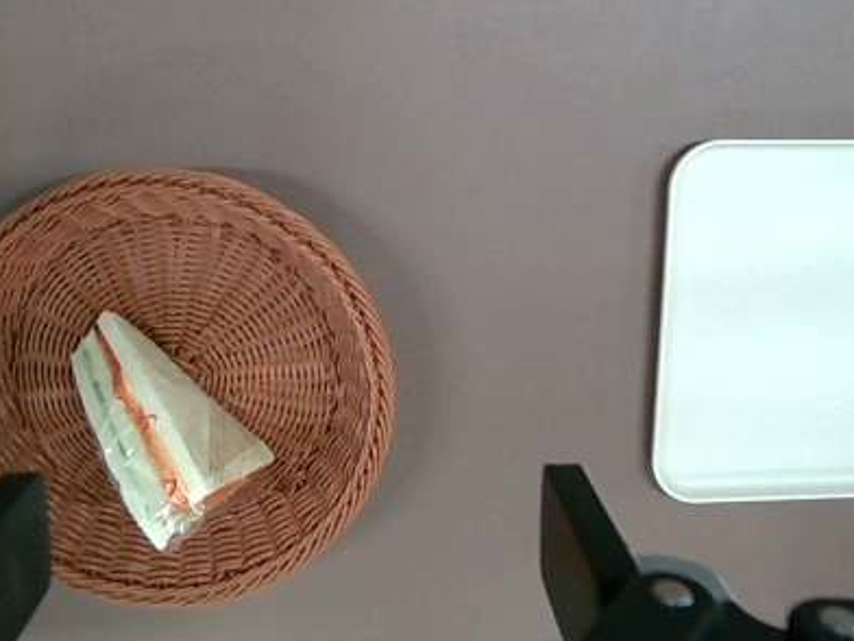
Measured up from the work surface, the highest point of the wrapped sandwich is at 4.9 inches.
